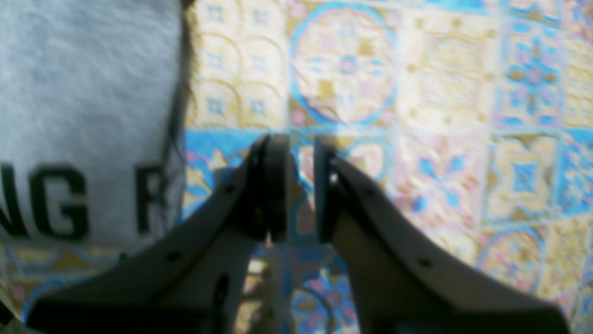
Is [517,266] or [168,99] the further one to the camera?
[517,266]

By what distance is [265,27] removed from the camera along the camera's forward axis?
0.546ft

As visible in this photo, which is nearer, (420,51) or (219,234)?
(219,234)

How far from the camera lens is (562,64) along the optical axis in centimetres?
22.9

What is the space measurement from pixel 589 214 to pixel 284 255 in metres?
0.33

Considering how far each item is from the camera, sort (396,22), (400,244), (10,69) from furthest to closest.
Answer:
(396,22) → (10,69) → (400,244)

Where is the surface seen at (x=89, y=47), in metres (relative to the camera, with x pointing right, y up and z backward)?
(-0.118, 0.068, -0.143)

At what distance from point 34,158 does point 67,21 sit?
80mm

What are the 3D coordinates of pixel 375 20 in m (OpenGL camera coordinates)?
(0.057, 0.106, -0.183)

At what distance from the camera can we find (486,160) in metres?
0.22

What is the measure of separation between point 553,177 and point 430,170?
14.5 centimetres

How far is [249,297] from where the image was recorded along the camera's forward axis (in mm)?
188

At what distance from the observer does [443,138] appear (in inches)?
8.19

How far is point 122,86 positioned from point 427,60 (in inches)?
8.42

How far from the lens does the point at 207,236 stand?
6.4 centimetres

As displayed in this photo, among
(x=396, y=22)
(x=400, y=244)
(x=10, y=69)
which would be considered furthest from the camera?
(x=396, y=22)

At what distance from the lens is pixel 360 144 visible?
0.19m

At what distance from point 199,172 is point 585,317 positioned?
45.6 centimetres

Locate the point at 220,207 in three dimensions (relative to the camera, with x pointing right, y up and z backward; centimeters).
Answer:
(-2.3, -1.2, -7.6)

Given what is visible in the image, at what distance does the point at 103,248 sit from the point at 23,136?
7.8cm

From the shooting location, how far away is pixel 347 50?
0.593ft

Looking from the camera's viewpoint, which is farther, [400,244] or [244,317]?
[244,317]

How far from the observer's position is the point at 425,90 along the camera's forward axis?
199 mm
